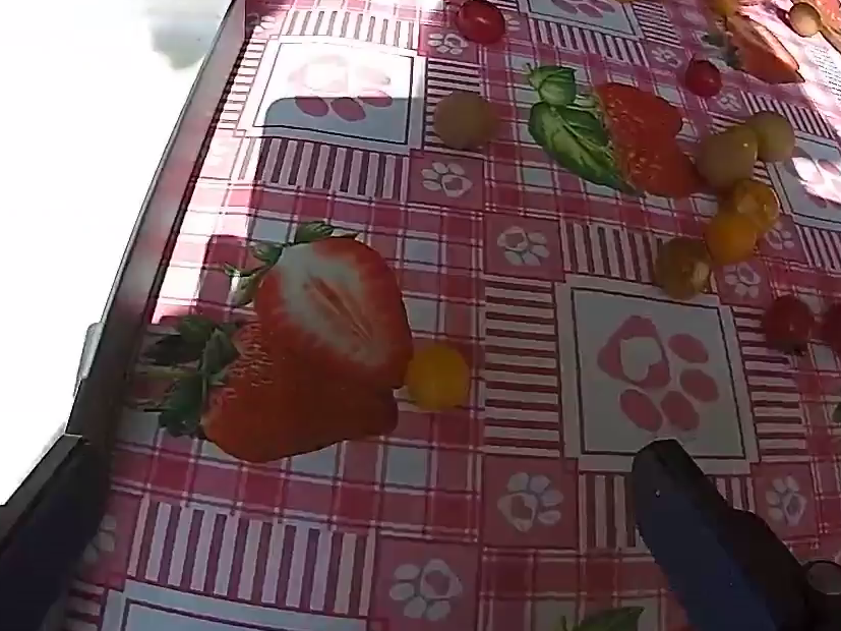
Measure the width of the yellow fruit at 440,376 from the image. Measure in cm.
1.9 centimetres
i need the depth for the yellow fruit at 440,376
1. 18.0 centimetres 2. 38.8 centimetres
1
